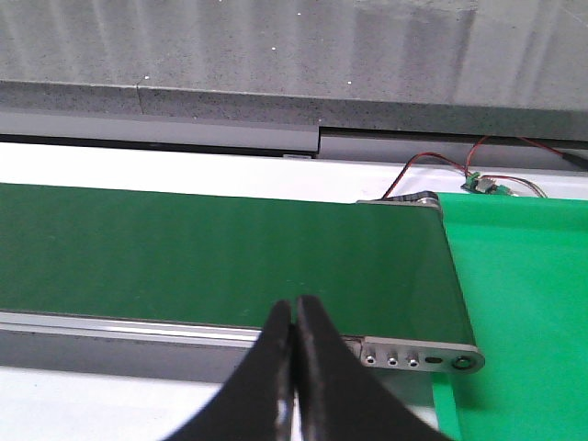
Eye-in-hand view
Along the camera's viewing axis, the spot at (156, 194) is 43 centimeters out.
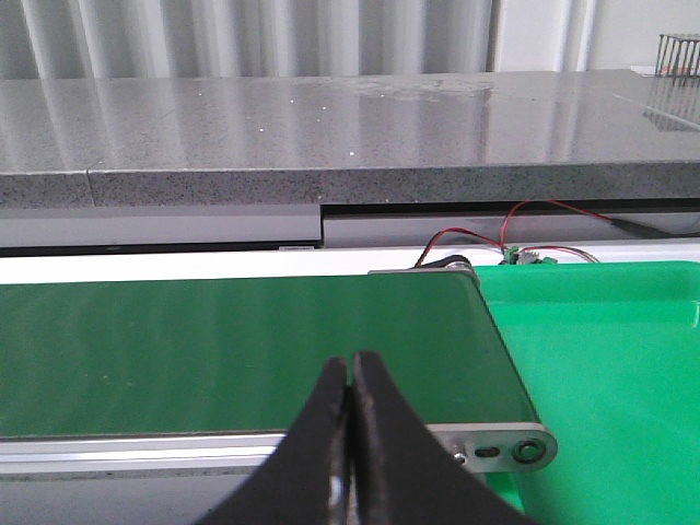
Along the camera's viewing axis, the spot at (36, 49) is 100 centimeters out.
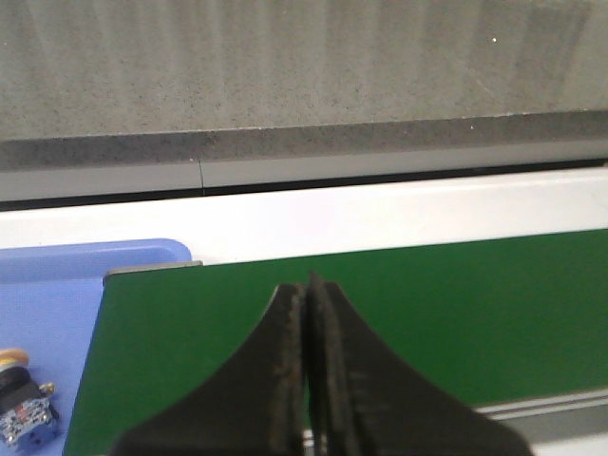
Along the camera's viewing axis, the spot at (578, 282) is 38 centimeters out.
